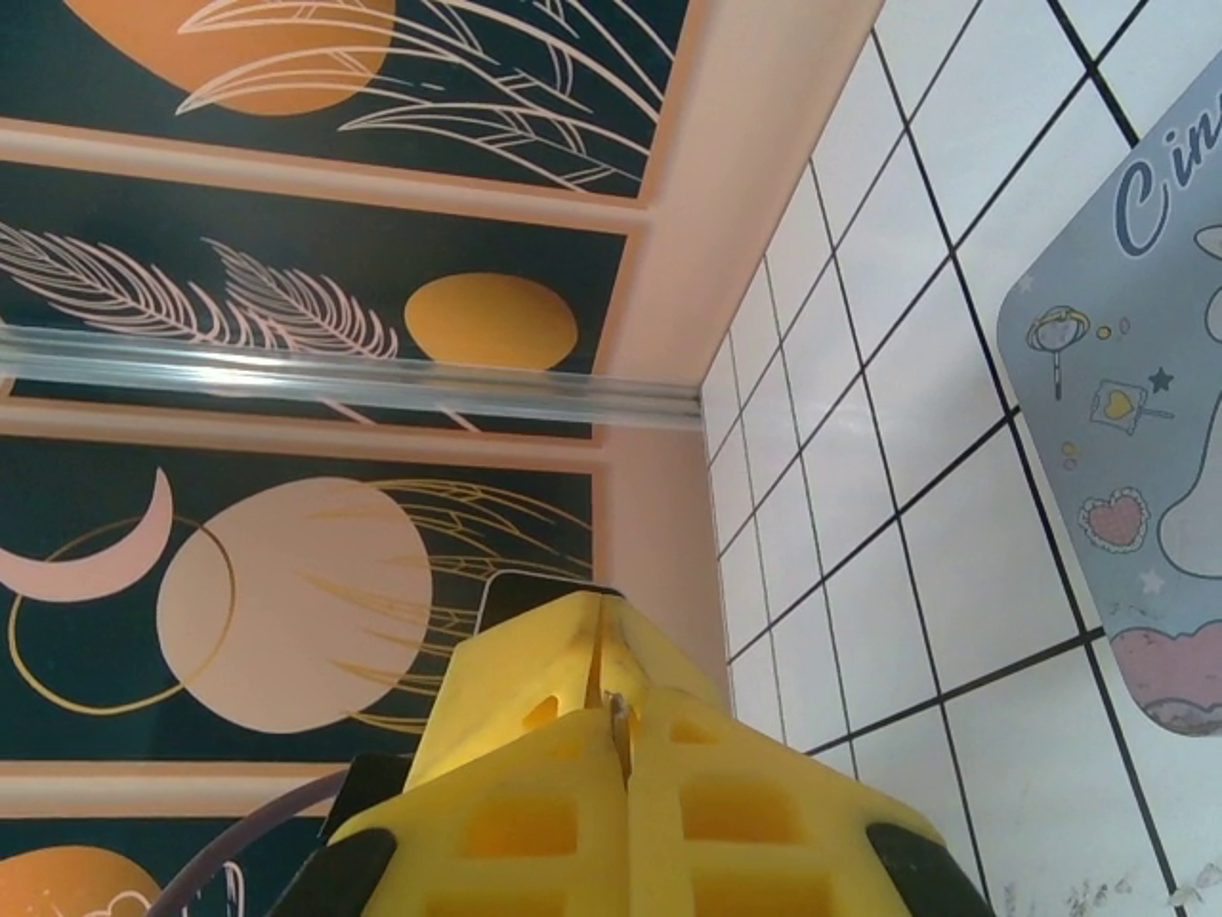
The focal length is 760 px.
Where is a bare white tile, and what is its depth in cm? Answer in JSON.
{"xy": [990, 591], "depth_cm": 33.7}
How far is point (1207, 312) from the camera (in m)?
0.16
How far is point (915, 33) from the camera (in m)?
0.43
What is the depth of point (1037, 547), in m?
0.31
